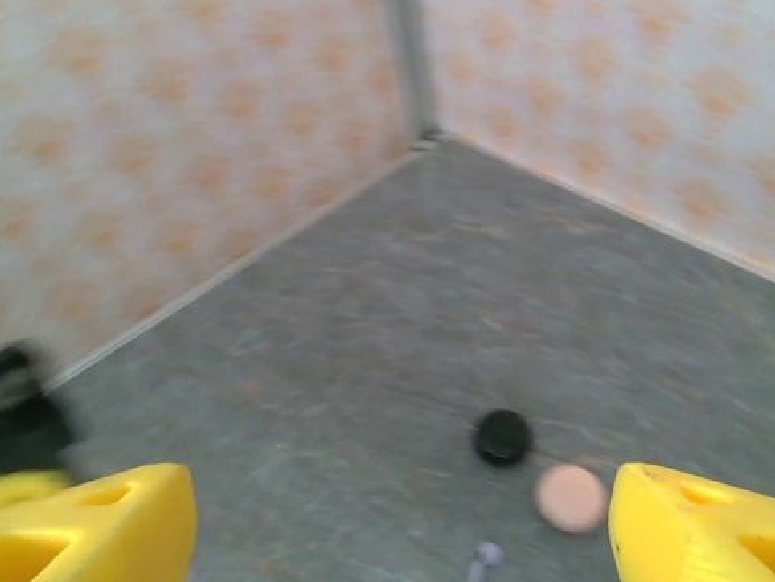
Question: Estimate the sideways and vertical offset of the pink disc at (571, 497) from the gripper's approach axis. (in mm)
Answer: It's 127 millimetres to the right and 294 millimetres down.

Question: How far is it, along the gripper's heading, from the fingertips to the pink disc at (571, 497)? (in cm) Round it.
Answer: It's 27 centimetres.

